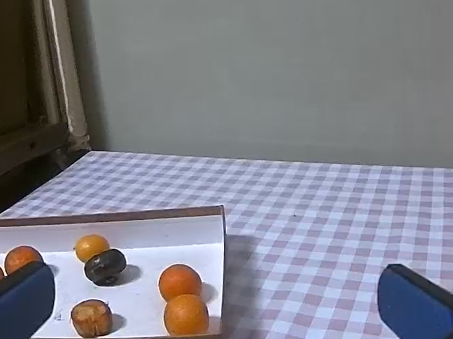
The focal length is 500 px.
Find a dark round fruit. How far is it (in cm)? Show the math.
Location: (103, 268)
Edge pixels: (86, 277), (126, 261)
Size in the image = √((126 − 86)² + (277 − 261)²) = 43 px
Physical size ≈ 4.2 cm
Distance from the camera = focal length × physical size ÷ size in the image = 500 × 4.2 ÷ 43 = 48.8 cm
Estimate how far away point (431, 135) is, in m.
0.678
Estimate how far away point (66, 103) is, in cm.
88.4
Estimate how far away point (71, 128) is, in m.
0.893
